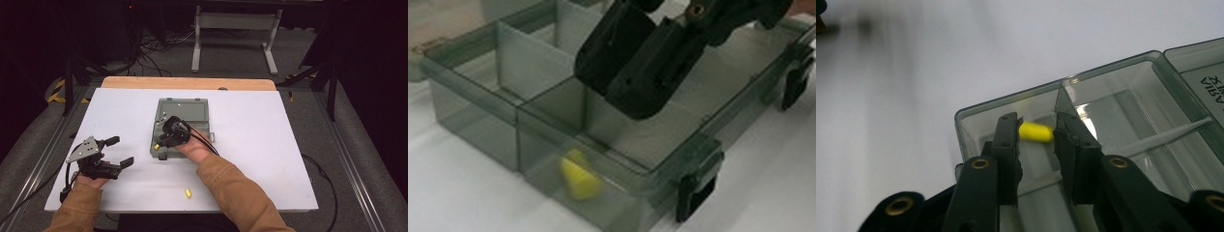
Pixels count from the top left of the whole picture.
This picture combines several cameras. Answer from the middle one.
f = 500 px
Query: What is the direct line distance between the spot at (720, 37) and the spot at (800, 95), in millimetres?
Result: about 148 millimetres
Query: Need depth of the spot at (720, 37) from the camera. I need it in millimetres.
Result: about 191 millimetres
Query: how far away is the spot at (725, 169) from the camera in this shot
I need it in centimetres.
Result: about 25 centimetres
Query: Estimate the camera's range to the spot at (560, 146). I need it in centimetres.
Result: about 19 centimetres
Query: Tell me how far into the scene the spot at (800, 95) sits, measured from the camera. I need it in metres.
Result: about 0.32 metres
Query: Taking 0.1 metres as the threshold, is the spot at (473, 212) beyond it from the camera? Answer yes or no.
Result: yes
